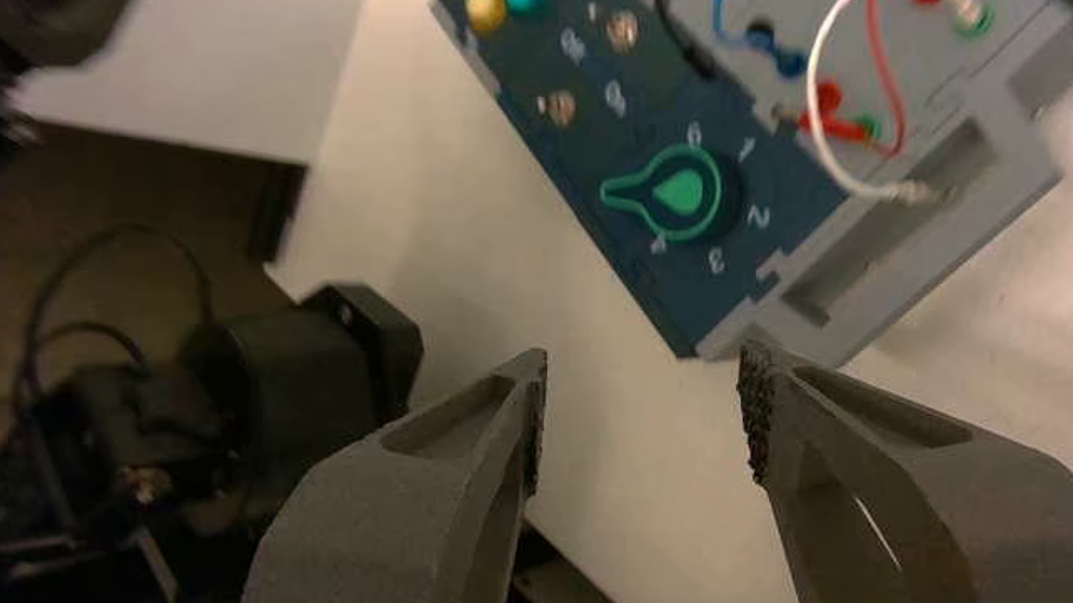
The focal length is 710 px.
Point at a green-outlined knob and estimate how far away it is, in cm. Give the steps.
Position in the image: (675, 192)
Edges: (649, 162), (690, 239)
Span in pixels = sqrt((690 - 649)^2 + (239 - 162)^2) = 87 px
True span ≈ 4.1 cm
Distance = focal length * true span / span in pixels = 710 * 4.1 / 87 = 33.5 cm
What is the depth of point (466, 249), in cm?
55.7
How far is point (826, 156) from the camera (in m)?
0.29
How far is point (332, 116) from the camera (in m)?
0.69
